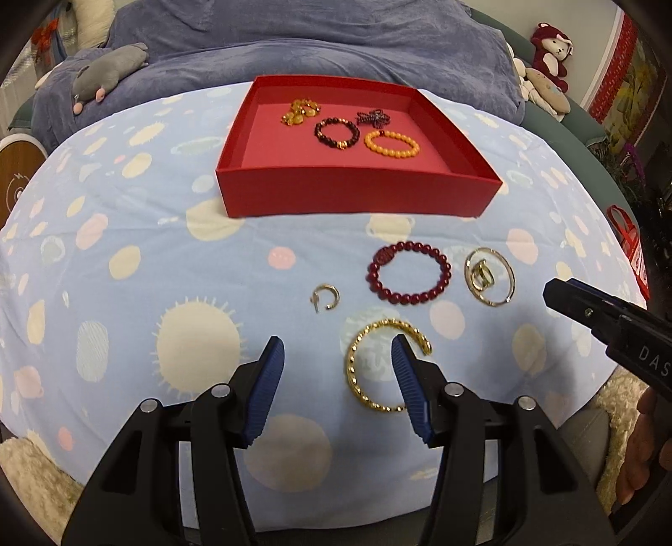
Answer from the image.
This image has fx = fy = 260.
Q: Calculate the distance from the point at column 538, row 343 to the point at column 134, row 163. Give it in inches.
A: Approx. 18.8 inches.
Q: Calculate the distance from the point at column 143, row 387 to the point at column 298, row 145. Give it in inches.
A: Approx. 10.6 inches.
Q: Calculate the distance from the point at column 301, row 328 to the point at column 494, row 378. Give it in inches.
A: Approx. 5.7 inches.
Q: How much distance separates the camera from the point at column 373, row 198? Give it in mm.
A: Approx. 199 millimeters.
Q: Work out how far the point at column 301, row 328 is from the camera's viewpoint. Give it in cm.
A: Approx. 15.9 centimeters.
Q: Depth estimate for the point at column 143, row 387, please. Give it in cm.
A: Approx. 12.0 centimeters.
